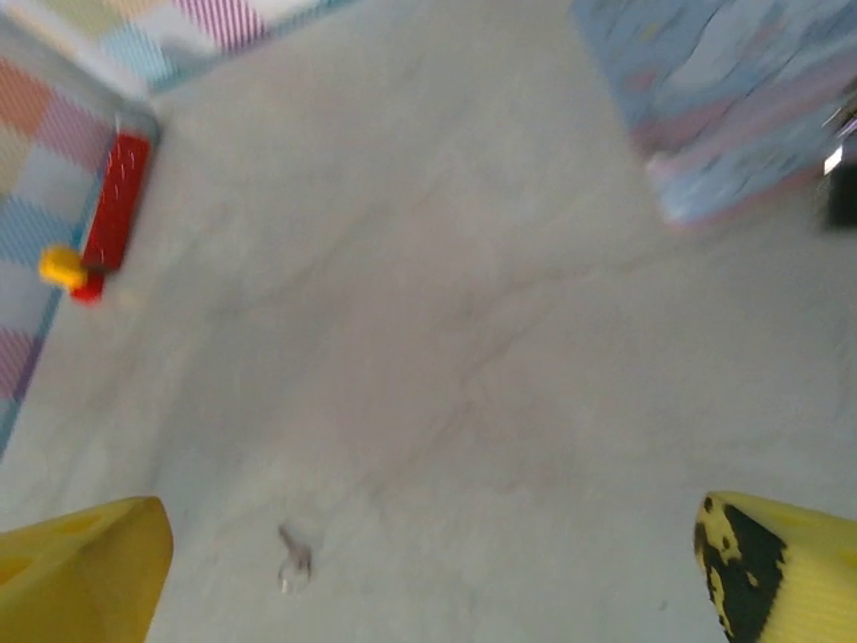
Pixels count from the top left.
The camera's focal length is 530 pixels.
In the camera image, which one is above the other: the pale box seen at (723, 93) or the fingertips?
The pale box seen at (723, 93) appears above the fingertips in the camera image.
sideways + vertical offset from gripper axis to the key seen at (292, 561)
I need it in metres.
The gripper should go 0.091 m to the left and 0.232 m down.
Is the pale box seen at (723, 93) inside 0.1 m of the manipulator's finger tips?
no
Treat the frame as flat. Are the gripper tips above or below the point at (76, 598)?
The gripper tips appear above the point at (76, 598) in the frame.
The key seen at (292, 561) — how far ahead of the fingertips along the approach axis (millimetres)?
About 181 mm.
